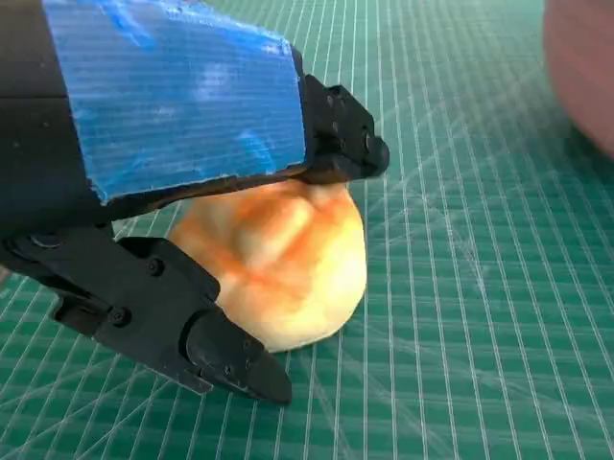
- I'd like to know which is nearer the camera: point (23, 414) or point (595, 263).
- point (23, 414)
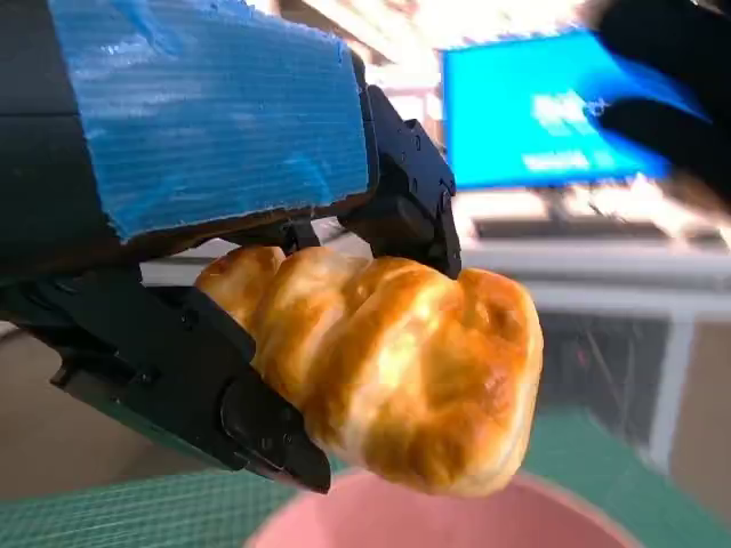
- I'd like to know which is nearer the camera: point (649, 404) or point (681, 280).
- point (681, 280)
